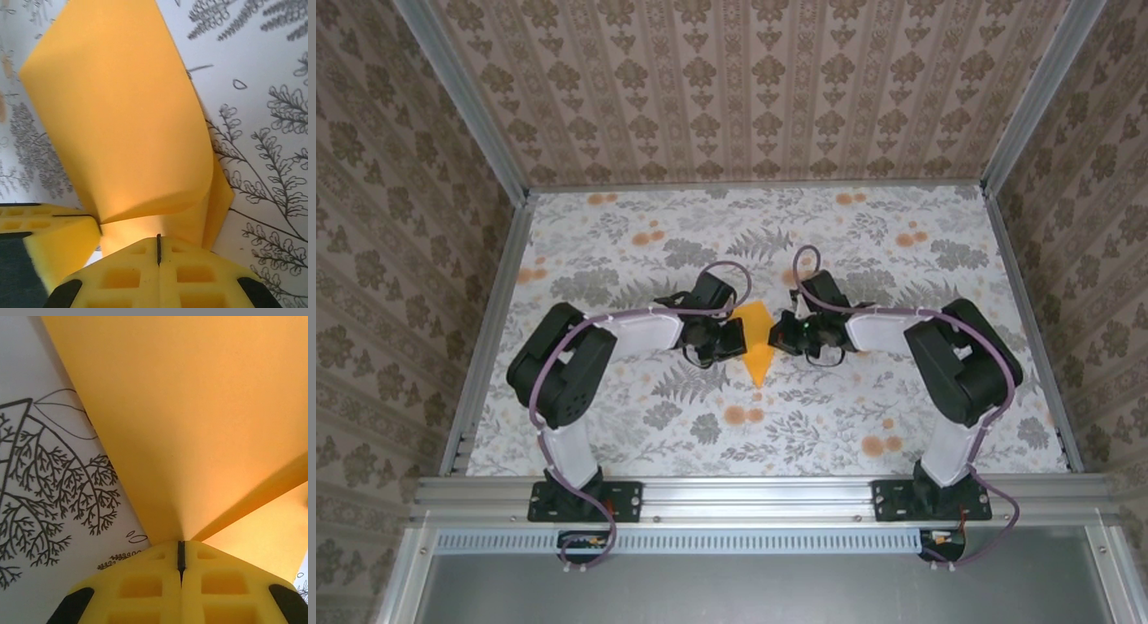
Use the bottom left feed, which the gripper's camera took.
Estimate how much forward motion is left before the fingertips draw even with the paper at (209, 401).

1.2 centimeters in the pointing direction.

